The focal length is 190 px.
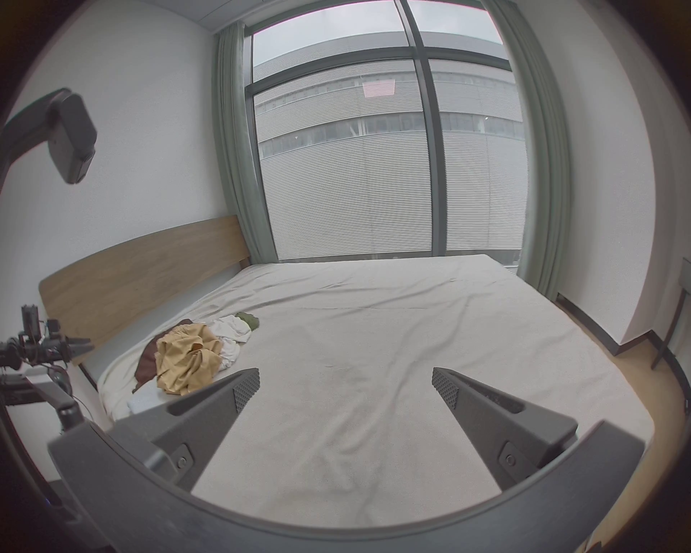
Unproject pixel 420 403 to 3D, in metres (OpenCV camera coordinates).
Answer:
(0.167, 0.280, 0.348)

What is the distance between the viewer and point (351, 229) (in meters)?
1.468

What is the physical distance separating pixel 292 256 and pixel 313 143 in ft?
3.178

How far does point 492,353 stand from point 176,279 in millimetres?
1537

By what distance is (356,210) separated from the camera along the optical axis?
4.627ft

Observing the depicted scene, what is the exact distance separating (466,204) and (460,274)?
60.7 cm

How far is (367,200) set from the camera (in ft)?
4.487

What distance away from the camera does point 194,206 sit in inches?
42.68

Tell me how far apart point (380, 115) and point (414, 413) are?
1695 millimetres

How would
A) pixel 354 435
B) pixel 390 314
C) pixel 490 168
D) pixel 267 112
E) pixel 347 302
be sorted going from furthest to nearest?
1. pixel 267 112
2. pixel 490 168
3. pixel 347 302
4. pixel 390 314
5. pixel 354 435

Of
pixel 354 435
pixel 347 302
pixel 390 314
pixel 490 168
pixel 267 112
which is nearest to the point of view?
pixel 354 435

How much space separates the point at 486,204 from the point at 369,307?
1198 mm

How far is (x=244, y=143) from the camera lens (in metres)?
1.152

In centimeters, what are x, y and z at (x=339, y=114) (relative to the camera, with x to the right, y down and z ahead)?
(-3.7, -124.5, 115.0)

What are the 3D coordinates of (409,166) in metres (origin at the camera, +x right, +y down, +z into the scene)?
(0.479, -0.825, 1.221)

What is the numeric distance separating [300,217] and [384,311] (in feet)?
3.731

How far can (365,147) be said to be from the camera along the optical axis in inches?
48.07

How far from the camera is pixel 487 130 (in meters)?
0.899

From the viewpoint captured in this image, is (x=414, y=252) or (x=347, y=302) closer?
(x=347, y=302)

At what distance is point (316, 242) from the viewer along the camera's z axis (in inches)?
60.93

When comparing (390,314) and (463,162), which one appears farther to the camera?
(463,162)

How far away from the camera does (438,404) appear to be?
33.4 cm

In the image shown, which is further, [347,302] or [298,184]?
[298,184]
